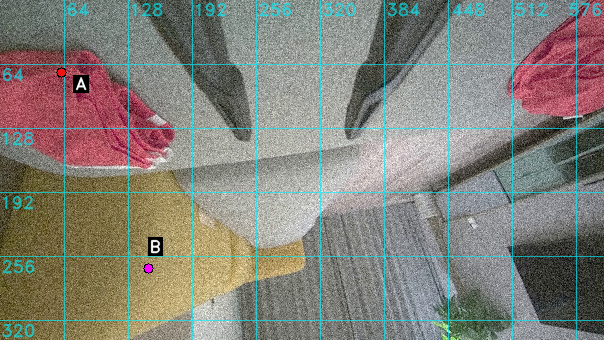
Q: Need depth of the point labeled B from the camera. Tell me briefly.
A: Roughly 506 mm from the viewpoint.
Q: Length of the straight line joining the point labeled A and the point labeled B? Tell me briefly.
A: About 483 mm apart.
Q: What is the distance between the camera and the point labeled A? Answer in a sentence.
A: It's 179 mm away.
